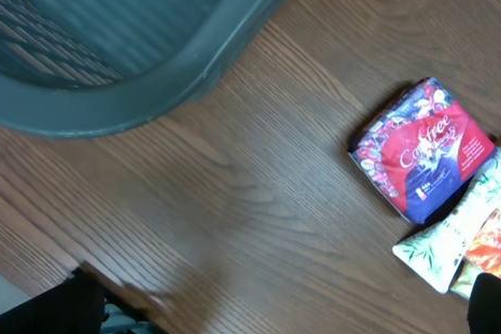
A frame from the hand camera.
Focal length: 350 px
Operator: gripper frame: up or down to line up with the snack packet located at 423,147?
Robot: down
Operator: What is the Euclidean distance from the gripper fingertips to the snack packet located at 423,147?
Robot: 0.333 m
